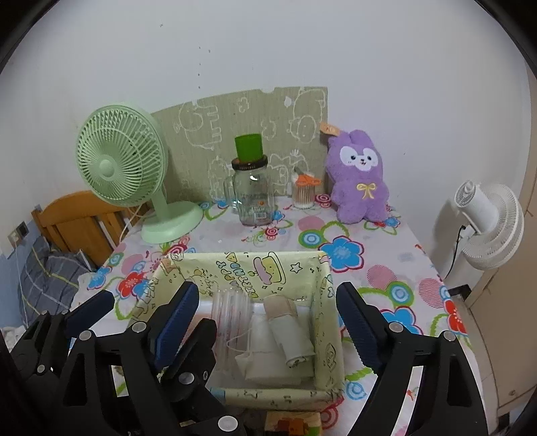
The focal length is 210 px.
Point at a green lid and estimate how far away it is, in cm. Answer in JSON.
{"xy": [248, 146], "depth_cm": 35.5}
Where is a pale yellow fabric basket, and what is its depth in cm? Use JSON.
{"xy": [299, 276], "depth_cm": 23.0}
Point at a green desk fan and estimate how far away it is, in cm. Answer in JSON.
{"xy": [121, 150], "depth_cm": 26.3}
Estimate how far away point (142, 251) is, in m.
0.407
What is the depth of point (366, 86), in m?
0.363
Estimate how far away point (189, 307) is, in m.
0.096
